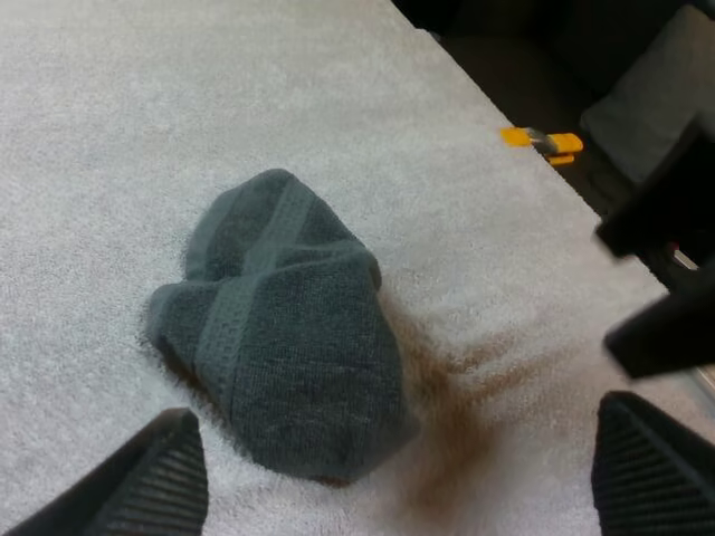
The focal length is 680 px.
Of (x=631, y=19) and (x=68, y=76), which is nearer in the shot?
(x=68, y=76)

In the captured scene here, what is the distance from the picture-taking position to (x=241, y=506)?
0.386 metres

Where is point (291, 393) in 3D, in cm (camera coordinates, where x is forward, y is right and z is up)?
(39.8, -4.8, -6.7)

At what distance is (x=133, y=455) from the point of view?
8.6 centimetres

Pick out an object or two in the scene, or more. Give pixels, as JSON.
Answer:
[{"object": "crumpled towel", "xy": [285, 363]}]

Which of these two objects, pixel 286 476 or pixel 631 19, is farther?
pixel 631 19

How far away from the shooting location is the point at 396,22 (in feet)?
2.809

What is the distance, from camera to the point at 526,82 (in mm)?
1344

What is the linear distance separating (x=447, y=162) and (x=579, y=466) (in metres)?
0.329

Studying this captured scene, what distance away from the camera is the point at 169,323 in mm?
430

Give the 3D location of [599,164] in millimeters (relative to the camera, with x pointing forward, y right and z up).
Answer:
(1374, 455, 231)

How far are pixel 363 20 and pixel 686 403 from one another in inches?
21.94

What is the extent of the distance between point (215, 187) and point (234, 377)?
201mm

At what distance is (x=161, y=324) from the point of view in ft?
1.419

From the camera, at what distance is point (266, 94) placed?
0.649 meters

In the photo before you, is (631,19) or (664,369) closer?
(664,369)

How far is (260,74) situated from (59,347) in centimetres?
36.3

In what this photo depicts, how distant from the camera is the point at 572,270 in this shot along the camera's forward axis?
2.160 feet
